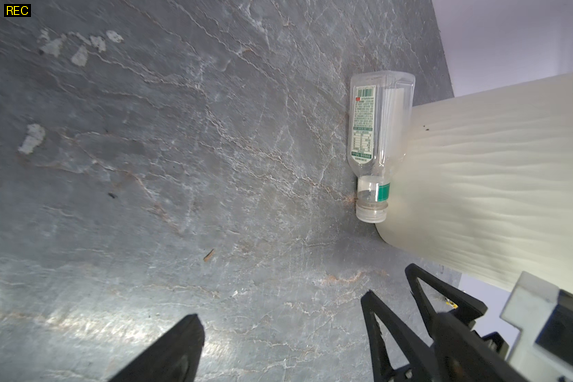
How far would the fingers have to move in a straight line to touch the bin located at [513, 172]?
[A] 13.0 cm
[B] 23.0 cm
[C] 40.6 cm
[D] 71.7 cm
B
